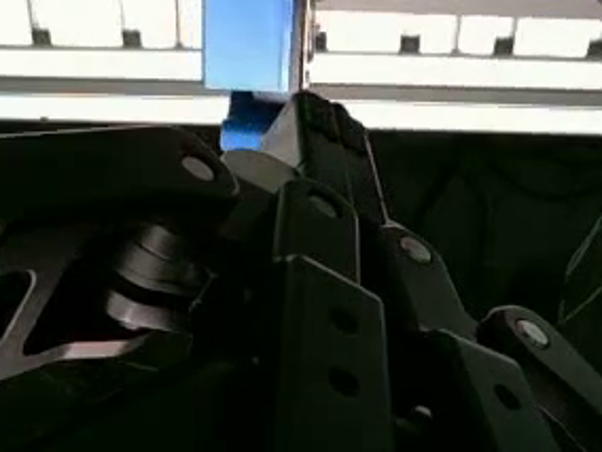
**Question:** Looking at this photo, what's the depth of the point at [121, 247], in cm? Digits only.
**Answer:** 10.8

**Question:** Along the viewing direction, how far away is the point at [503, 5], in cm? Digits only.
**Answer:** 34.2

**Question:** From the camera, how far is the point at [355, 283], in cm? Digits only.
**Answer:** 11.0

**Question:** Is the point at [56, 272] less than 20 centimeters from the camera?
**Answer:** yep

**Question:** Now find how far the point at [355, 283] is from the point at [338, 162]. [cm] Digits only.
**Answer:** 4.1

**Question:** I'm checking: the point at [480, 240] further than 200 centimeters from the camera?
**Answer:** nope

